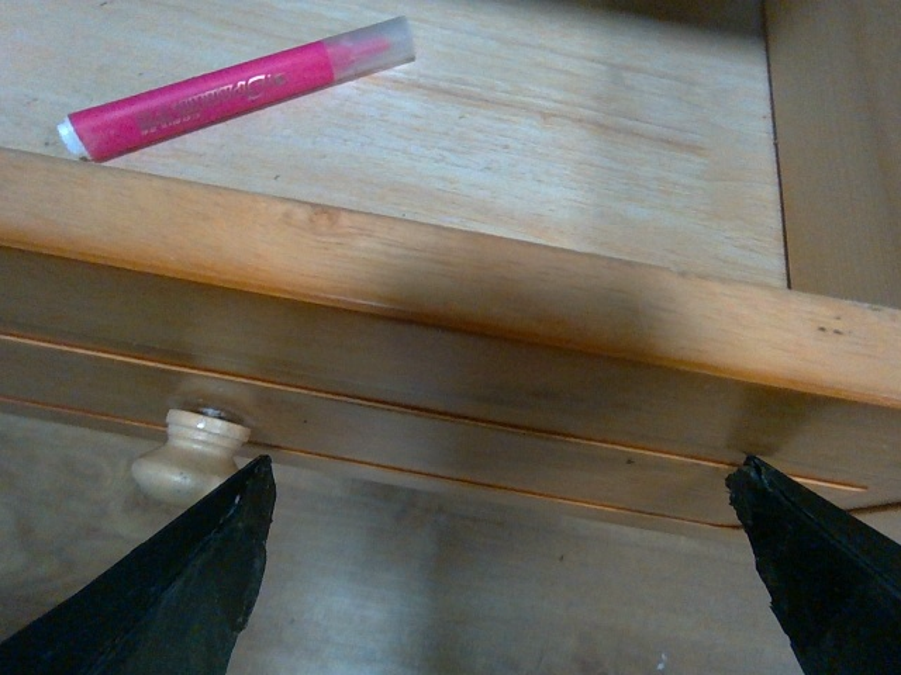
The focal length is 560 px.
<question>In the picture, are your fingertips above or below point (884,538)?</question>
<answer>Above.</answer>
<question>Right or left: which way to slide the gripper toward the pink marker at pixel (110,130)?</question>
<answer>left</answer>
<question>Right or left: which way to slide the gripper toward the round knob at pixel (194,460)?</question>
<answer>left</answer>
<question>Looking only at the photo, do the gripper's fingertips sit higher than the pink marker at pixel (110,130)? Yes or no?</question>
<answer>No.</answer>
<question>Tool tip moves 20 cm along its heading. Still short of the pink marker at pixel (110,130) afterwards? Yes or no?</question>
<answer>No.</answer>
